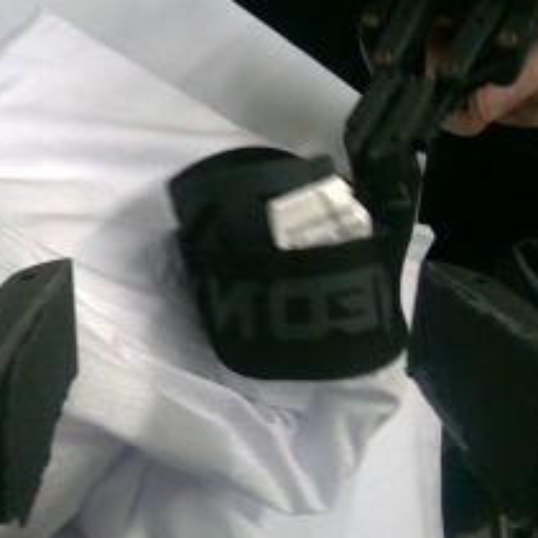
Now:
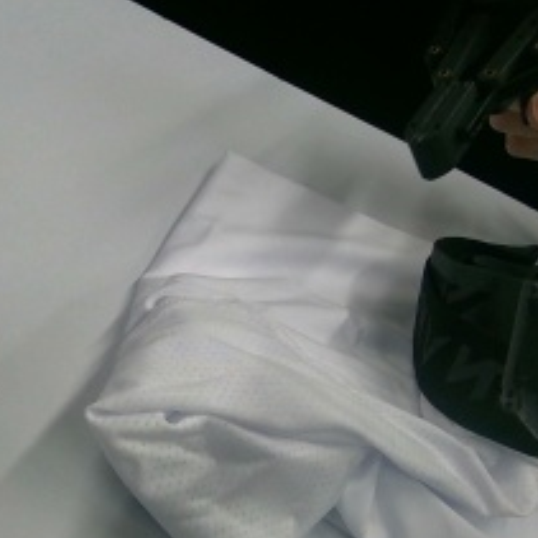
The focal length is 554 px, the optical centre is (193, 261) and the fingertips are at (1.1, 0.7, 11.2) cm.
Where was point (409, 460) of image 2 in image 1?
[186, 452]
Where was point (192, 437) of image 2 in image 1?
out of view
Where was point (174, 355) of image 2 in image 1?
out of view
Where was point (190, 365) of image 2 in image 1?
out of view
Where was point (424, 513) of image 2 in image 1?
[200, 519]
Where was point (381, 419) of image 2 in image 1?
[155, 392]
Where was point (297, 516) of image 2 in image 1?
out of view
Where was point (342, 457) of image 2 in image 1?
[87, 457]
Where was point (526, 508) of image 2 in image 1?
[336, 487]
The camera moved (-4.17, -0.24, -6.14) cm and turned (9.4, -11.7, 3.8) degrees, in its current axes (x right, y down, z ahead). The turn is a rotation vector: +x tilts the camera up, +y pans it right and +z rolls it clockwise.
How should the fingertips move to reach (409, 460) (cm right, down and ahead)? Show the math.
Match in image 1: (186, 452)
Lens distortion: small
Corrected for the turn = (186, 452) rotated by (-9.4, 11.7, -3.8) degrees = (322, 563)
Disparity in y = 563 - 460 = 103 px
Pixels from centre = 563 - 261 = 302 px
Depth = (focal length * move down - pixels from centre * move ahead) / disparity = (554 * (-0.24) - 302 * (-6.14)) / 103 = (-132.96 - (-1854.28)) / 103 = 1721.32 / 103 = 16.7 cm
Right of the camera = (x - centre x) * depth / focal length = (409 - 193) * 16.7 / 554 = 6.5 cm
Down from the camera = (y - centre y) * depth / focal length = (460 - 261) * 16.7 / 554 = 6.0 cm
From the fingertips = (right, down, depth) - fingertips = (6.5, 6.0, 16.7) - (1.1, 0.7, 11.2) = (5.4, 5.3, 5.5) cm
Between the fingers? no
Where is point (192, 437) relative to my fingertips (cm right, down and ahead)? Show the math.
Match in image 1: out of view, so can't triangulate
Estimated depth ≈ 14.9 cm
Right of the camera = (x - centre x) * depth / focal length = (192 - 193) * 14.9 / 554 = 0.0 cm
Down from the camera = (y - centre y) * depth / focal length = (437 - 261) * 14.9 / 554 = 4.7 cm
From the fingertips = (right, down, depth) - fingertips = (0.0, 4.7, 14.9) - (1.1, 0.7, 11.2) = (-1.1, 4.0, 3.7) cm
Between the fingers? no
